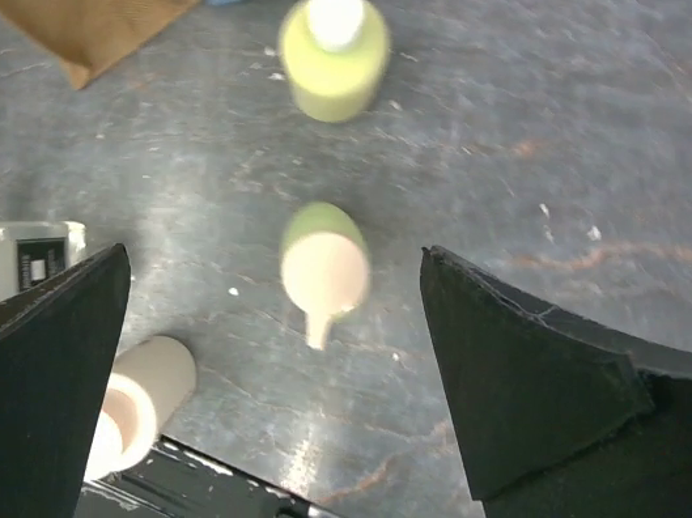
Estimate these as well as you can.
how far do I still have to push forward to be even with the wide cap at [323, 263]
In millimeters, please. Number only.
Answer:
73
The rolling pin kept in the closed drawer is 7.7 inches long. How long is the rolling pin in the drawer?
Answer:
7.7 inches
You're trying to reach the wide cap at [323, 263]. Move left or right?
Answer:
right
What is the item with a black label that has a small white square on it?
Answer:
It looks like a clear container or bottle, partly hidden by the gripper's left finger.
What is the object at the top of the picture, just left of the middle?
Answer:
It is a yellow-green bottle with a white top, seen from above.
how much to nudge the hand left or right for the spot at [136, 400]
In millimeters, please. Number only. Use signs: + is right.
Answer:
-96
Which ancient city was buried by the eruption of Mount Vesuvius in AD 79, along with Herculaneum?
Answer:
Pompeii
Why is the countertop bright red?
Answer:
The countertop isn't red; it is grey with some brownish veins and pale specks.
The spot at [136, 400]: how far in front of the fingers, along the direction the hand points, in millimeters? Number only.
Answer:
36
